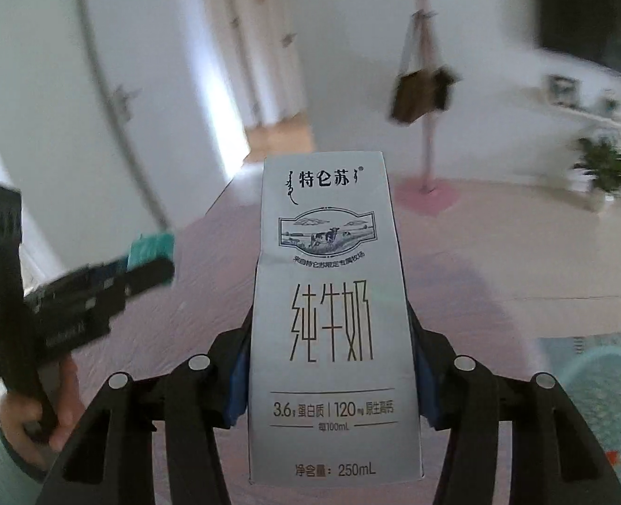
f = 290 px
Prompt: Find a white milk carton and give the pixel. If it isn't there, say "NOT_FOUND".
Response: column 330, row 309

